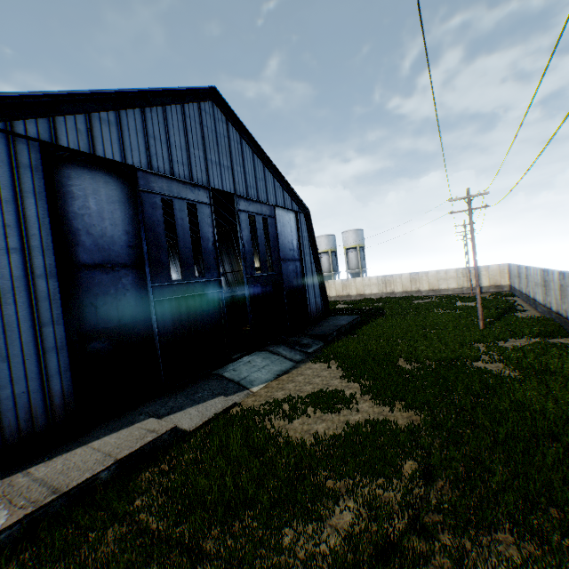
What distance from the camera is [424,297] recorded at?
4188 centimetres

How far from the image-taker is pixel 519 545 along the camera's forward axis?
527 centimetres

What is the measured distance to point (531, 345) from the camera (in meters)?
14.8

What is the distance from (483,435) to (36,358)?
46.9 feet

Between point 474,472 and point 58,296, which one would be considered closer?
point 474,472

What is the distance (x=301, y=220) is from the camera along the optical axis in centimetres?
2697

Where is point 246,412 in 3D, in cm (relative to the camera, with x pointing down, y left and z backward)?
(507, 149, -1123)

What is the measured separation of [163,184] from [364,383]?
13.8 meters

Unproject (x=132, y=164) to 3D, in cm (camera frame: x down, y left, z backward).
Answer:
(-546, 696, -1299)

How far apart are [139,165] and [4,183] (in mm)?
5202

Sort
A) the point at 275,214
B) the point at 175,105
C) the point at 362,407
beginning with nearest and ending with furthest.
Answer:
the point at 362,407
the point at 175,105
the point at 275,214

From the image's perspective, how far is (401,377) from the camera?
12.9m

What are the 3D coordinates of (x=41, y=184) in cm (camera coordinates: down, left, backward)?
(-356, 866, -1013)

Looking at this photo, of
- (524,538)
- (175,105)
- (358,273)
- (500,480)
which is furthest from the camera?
(358,273)

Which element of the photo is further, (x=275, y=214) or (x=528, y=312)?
(x=528, y=312)

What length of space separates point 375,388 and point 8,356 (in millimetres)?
13191

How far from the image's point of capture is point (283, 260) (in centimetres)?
2350

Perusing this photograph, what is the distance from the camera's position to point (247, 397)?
13.3m

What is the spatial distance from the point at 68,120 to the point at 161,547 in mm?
14092

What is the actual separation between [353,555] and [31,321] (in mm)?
11362

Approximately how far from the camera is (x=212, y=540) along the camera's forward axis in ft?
20.0

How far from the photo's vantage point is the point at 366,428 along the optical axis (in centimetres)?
901

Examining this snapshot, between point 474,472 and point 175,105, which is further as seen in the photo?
point 175,105
